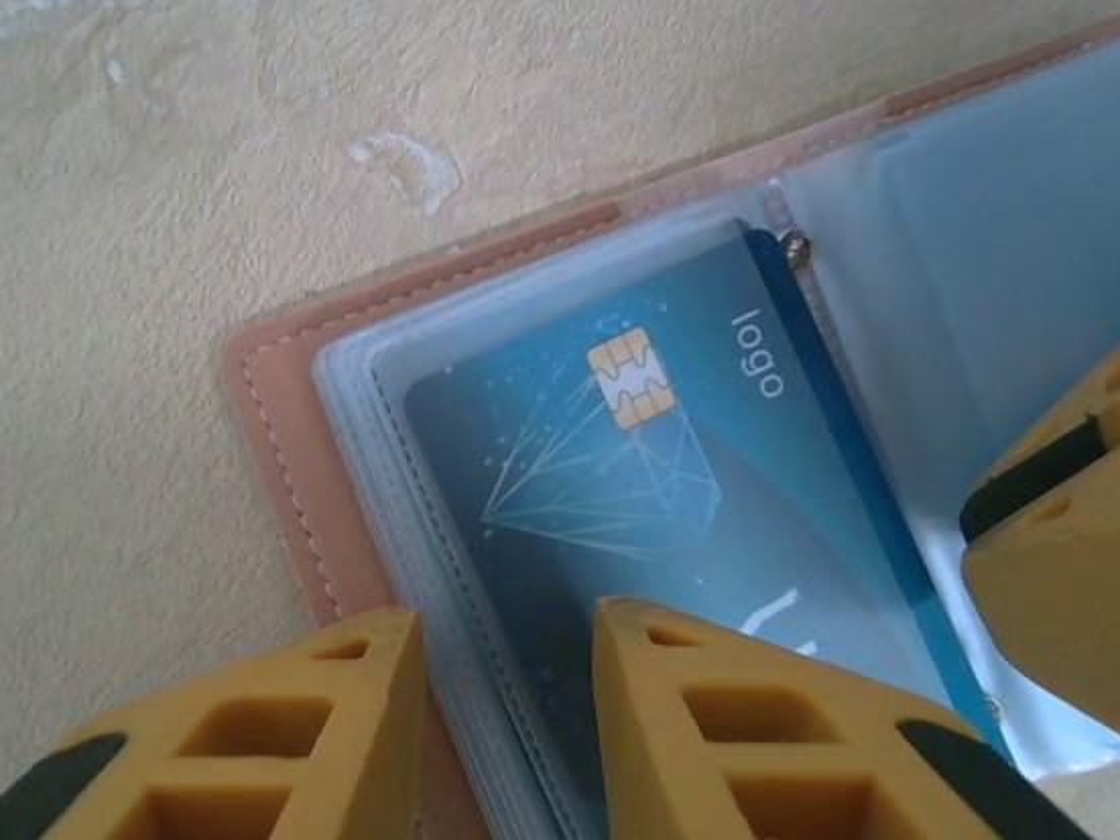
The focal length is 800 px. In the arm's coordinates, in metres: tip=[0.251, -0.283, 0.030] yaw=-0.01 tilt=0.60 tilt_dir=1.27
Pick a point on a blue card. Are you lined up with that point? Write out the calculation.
Blue card: pixel (659, 444)
Going straight down, the gripper lands at: (500, 633)
Offset right in the picture ≈ 0.020 m
Offset up in the picture ≈ 0.023 m
Picture right, in the arm's axes = (cos(yaw), sin(yaw)) = (cos(-0.01), sin(-0.01)) = (1.000, -0.010)
Picture up, in the arm's axes = (-sin(yaw), cos(yaw)) = (0.010, 1.000)
Move = offset right × picture right + offset up × picture up = 0.020 × (1.000, -0.010) + 0.023 × (0.010, 1.000) = (0.020, 0.023) m
Goal = tip + move = (0.251, -0.283) + (0.020, 0.023) = (0.271, -0.260) m
Length of the move = √(0.020² + 0.023²) = 0.030 m
Lined up (within 0.02 m)? 0.030 ≥ 0.02, so no
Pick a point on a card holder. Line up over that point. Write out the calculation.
Card holder: pixel (921, 190)
Going straight down, the gripper lands at: (500, 633)
Offset right in the picture ≈ 0.059 m
Offset up in the picture ≈ 0.059 m
Picture right, in the arm's axes = (cos(yaw), sin(yaw)) = (cos(-0.01), sin(-0.01)) = (1.000, -0.010)
Picture up, in the arm's axes = (-sin(yaw), cos(yaw)) = (0.010, 1.000)
Move = offset right × picture right + offset up × picture up = 0.059 × (1.000, -0.010) + 0.059 × (0.010, 1.000) = (0.060, 0.058) m
Goal = tip + move = (0.251, -0.283) + (0.060, 0.058) = (0.311, -0.225) m
Length of the move = √(0.060² + 0.058²) = 0.083 m
Lined up before the move (within 0.02 m)? 0.083 ≥ 0.02, so no
